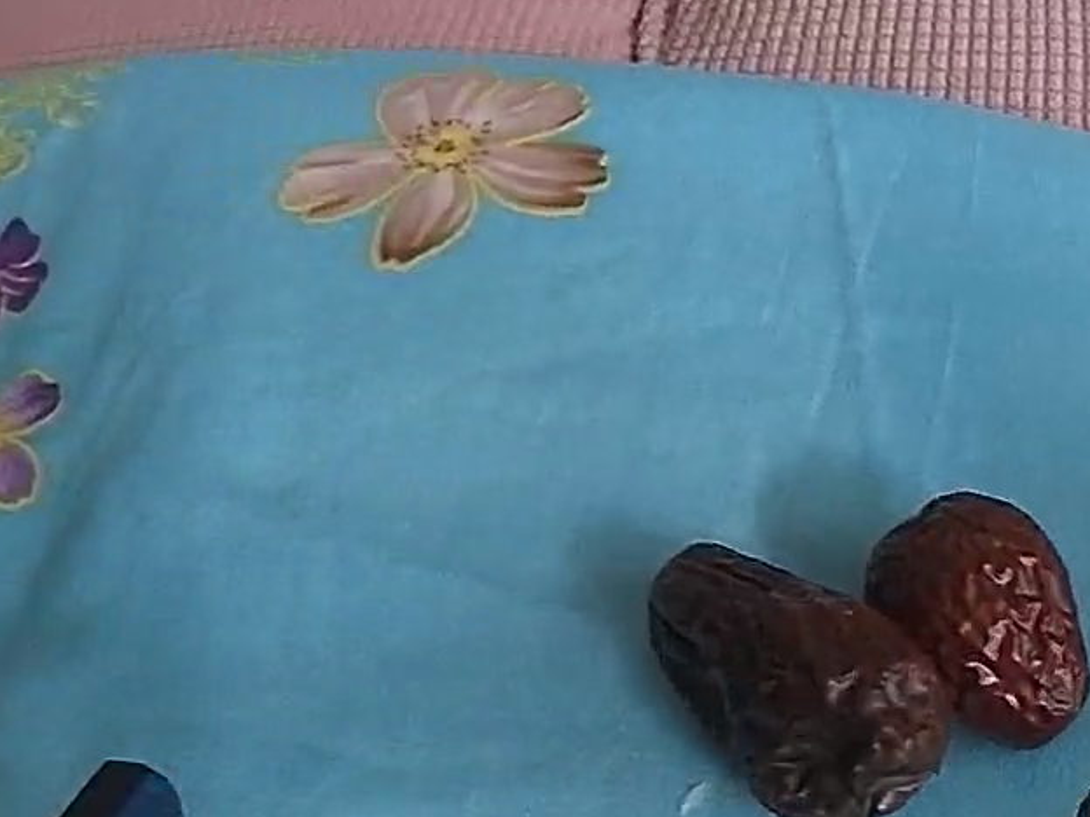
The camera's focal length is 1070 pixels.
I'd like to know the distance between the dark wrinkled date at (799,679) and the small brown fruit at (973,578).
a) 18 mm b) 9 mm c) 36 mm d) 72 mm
c
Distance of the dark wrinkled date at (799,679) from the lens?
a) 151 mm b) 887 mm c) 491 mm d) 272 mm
a
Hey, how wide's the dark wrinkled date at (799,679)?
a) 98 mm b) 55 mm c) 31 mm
c
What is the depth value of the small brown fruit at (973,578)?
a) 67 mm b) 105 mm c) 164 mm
c
